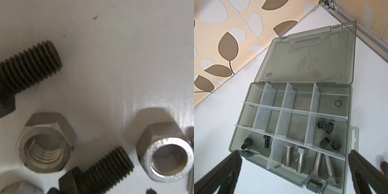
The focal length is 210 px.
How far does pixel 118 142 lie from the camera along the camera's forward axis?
109 millimetres

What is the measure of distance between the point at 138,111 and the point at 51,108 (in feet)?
0.139

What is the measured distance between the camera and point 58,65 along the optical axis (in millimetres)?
83

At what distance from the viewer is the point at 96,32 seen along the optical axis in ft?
0.289

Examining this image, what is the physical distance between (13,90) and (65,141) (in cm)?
3.0

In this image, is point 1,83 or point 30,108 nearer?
point 1,83

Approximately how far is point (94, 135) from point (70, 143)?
1.6cm

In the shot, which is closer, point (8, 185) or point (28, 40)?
point (28, 40)

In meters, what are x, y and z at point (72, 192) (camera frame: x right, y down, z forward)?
(-0.010, 0.039, 0.095)

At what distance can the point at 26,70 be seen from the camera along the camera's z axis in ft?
0.264

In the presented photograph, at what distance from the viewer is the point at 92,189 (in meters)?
0.098

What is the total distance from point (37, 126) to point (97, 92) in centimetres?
3.0

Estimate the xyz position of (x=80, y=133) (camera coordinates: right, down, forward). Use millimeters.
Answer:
(-8, 17, 107)

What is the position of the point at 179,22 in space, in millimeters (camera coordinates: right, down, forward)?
(35, -29, 85)

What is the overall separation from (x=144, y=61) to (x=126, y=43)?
0.011 meters

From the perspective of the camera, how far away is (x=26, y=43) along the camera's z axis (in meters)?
0.091

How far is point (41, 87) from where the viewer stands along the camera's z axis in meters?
0.098

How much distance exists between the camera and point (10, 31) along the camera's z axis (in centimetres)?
8.9

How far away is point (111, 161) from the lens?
0.100m

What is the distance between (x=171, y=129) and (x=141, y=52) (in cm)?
3.6

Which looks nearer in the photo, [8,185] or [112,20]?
[112,20]
